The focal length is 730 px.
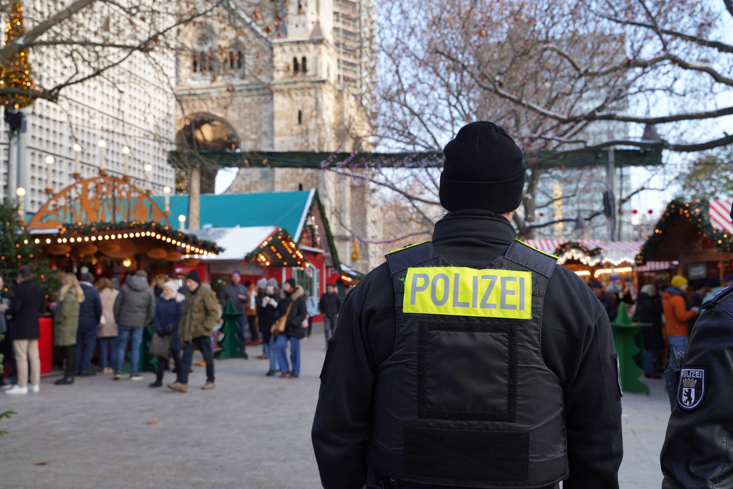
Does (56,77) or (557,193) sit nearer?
(56,77)

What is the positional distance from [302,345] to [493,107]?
381 inches

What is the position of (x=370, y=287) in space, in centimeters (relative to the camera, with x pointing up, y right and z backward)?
(-14, 1, -243)

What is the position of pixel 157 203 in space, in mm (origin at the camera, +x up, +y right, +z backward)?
(1610, -8279, -29094)

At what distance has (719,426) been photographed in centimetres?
192

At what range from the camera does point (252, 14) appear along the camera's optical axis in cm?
1087

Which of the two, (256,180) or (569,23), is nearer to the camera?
(569,23)

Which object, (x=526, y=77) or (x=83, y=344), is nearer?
(x=83, y=344)

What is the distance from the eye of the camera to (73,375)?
12.7 m

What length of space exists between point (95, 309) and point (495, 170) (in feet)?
37.9

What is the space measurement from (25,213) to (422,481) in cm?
1992

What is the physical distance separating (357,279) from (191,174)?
20.0 m

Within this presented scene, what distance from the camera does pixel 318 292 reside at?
108 feet

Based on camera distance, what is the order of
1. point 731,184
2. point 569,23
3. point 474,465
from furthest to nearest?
point 731,184
point 569,23
point 474,465

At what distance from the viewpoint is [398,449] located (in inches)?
90.0

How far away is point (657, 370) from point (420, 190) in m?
16.1

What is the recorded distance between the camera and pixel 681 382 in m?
2.09

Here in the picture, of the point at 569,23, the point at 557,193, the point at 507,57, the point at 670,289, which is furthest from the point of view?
the point at 557,193

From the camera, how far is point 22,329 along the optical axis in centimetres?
1045

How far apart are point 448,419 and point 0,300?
429 inches

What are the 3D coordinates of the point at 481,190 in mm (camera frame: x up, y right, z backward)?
(181, 390, -2480)

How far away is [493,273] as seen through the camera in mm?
2334

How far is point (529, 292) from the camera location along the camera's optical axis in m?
2.29
